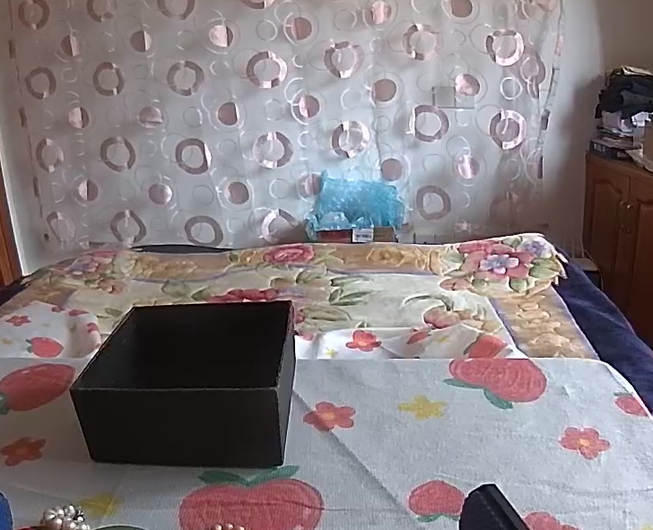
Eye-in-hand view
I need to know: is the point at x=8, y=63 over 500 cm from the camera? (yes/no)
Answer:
no
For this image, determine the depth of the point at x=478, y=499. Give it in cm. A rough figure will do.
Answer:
10 cm
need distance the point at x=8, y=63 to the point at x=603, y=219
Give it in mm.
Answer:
2562 mm
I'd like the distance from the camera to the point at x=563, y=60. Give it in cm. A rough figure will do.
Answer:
202 cm
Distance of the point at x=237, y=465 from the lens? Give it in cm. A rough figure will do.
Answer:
32 cm
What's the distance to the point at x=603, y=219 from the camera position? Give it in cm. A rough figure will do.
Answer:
204 cm
